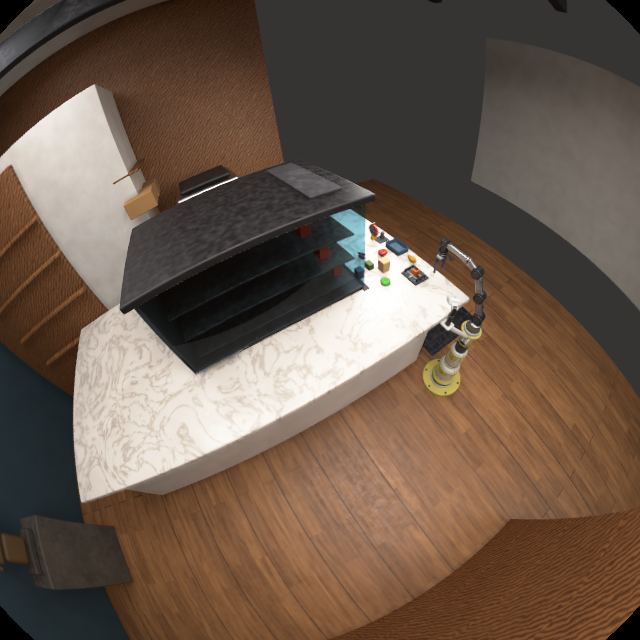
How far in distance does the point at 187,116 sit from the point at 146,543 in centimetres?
470.5

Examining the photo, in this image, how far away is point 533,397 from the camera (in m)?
2.095

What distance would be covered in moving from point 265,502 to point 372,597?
1.322 m

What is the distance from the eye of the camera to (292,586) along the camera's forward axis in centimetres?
134.7

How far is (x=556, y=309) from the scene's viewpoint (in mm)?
2733

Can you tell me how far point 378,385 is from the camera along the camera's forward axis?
246.6 cm

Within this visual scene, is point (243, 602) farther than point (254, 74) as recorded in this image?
No

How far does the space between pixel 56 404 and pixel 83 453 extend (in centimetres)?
213.9

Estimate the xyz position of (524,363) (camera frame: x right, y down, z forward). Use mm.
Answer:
(2416, 514, 2359)

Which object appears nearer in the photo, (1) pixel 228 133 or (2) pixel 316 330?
(2) pixel 316 330

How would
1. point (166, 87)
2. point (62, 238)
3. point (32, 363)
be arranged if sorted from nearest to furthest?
point (62, 238), point (166, 87), point (32, 363)

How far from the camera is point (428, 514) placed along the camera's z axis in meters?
1.649

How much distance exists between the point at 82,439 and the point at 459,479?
3.283 m

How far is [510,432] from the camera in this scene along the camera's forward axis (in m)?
1.941

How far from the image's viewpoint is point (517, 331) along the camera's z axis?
8.629 feet

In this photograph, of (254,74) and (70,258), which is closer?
(70,258)

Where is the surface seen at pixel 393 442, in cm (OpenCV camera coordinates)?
(67.1, 111.9, 211.6)

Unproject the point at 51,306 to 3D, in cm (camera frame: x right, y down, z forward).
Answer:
(-295.6, -14.9, 173.9)

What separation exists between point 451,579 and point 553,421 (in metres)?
1.948

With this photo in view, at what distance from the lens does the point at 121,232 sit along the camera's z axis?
191.7cm

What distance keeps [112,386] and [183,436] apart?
0.923 meters

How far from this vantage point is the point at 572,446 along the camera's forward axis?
1623 millimetres

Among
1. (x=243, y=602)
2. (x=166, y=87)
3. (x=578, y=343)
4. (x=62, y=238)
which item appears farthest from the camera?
(x=578, y=343)
